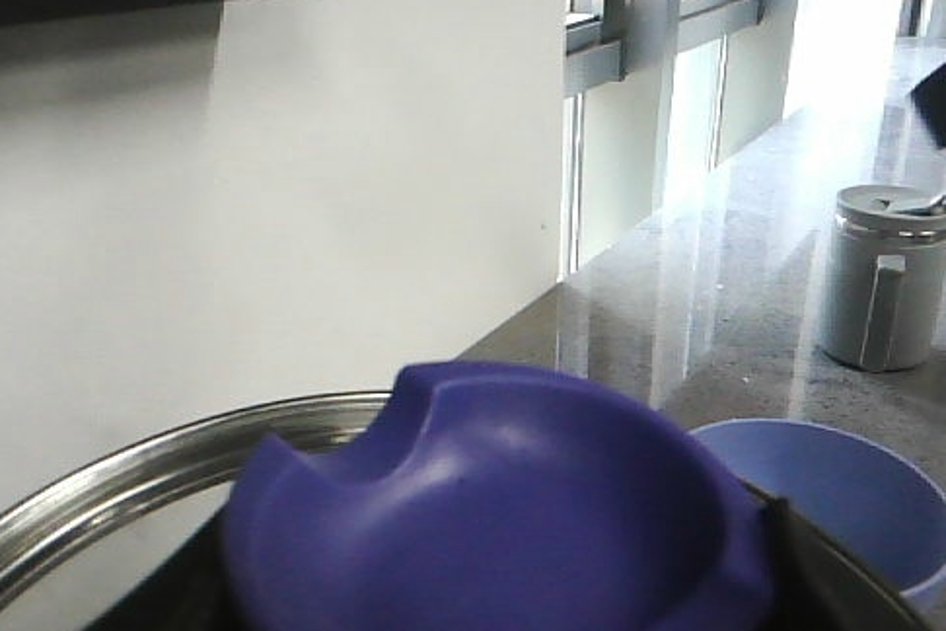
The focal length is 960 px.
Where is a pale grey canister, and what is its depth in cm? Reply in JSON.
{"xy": [892, 230], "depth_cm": 69.2}
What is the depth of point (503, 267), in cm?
77.7
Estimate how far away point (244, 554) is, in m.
0.097
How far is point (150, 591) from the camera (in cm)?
8.9
